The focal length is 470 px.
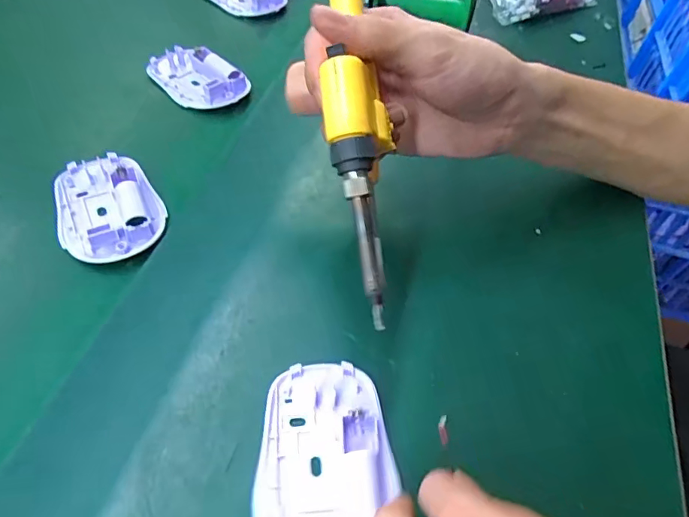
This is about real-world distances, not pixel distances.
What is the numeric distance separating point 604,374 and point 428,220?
13.8 cm

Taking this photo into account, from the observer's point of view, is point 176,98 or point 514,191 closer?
point 514,191

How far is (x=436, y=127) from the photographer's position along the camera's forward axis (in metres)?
0.267

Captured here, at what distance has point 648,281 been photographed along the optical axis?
29.7 centimetres

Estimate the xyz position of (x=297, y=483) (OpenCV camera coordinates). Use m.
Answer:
(-0.021, 0.101, 0.211)

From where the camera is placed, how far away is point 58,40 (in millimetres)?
510

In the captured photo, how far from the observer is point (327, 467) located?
0.711ft

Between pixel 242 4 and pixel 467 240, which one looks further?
pixel 242 4

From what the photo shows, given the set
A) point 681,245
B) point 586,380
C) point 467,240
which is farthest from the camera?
point 681,245

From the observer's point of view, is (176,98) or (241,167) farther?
(176,98)

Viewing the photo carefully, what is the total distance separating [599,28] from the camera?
48.7 centimetres

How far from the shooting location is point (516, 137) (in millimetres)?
269

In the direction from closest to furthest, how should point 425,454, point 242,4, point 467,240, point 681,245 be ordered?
point 425,454
point 467,240
point 242,4
point 681,245

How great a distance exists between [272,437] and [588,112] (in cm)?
25.0

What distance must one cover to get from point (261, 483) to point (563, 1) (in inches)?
20.87

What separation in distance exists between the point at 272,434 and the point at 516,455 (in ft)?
0.396

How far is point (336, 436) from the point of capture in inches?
8.80

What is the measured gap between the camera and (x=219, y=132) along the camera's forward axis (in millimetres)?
357

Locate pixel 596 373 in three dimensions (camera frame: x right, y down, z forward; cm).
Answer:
(13.8, 6.3, 25.7)

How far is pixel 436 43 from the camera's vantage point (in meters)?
0.218

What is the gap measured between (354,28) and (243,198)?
0.146 metres

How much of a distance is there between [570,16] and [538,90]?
32.9 cm

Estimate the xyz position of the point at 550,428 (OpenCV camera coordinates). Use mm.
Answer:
(105, 87, 240)
